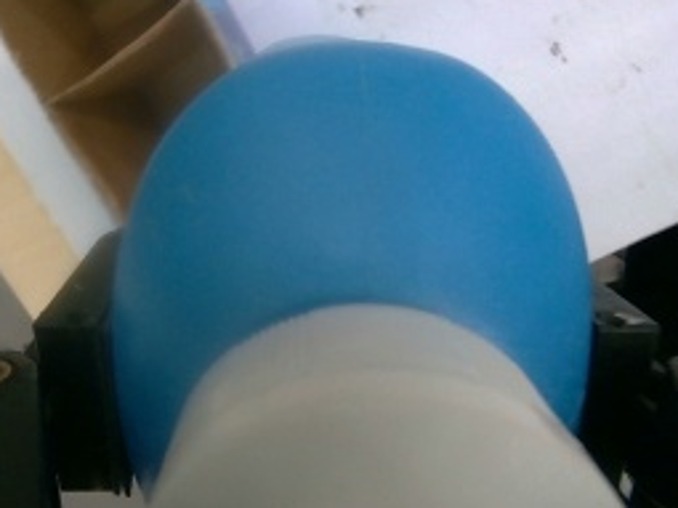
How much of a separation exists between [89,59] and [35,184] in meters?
0.146

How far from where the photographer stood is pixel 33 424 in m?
0.067

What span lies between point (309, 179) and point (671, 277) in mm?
675

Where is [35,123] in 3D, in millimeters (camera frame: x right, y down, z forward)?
(-252, -109, 448)

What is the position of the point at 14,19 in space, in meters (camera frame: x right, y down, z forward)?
(-0.178, -0.129, 0.292)

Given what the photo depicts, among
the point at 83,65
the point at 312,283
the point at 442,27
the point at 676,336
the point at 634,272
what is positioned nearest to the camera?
the point at 312,283

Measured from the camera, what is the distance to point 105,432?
0.289 feet

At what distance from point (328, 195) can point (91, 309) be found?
43 millimetres

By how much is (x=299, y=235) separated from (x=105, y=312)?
0.036 meters

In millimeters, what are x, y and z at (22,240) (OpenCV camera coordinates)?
(-287, -12, 488)

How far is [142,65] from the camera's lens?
1.055 feet

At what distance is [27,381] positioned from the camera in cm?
7.5

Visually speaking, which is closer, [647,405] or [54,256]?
[647,405]

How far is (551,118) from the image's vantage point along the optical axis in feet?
1.490

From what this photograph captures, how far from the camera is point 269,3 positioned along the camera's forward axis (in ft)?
1.389

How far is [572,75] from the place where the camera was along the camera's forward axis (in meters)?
0.446

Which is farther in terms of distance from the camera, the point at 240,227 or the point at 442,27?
the point at 442,27

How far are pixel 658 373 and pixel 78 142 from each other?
28.7 cm

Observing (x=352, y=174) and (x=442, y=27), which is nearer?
(x=352, y=174)

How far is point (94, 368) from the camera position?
0.279ft

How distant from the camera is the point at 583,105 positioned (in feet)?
1.483

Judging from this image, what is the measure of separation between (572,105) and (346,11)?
181 millimetres

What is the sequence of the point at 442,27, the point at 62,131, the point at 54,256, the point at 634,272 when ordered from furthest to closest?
the point at 634,272 → the point at 54,256 → the point at 442,27 → the point at 62,131
